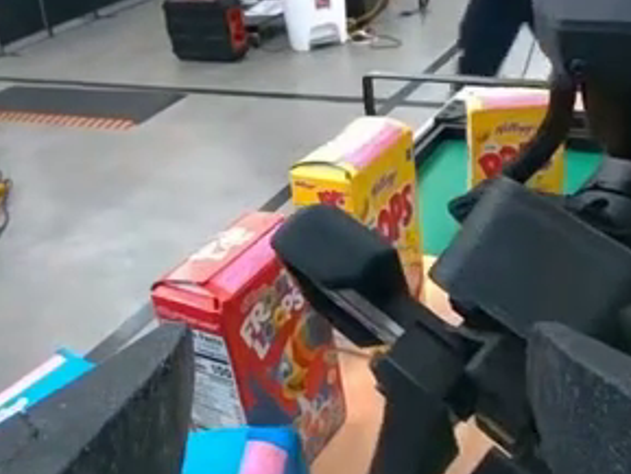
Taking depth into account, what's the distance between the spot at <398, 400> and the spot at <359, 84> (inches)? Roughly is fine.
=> Around 142 in, point to point.
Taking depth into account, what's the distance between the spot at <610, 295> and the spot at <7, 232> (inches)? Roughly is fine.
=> Around 115 in, point to point.
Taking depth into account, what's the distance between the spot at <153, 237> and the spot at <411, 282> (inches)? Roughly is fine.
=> Around 89 in, point to point.
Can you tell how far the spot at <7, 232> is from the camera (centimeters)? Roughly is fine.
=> 279 cm from the camera.
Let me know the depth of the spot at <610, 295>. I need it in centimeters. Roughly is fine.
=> Somewhere near 16 cm.
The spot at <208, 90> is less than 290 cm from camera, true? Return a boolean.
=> false
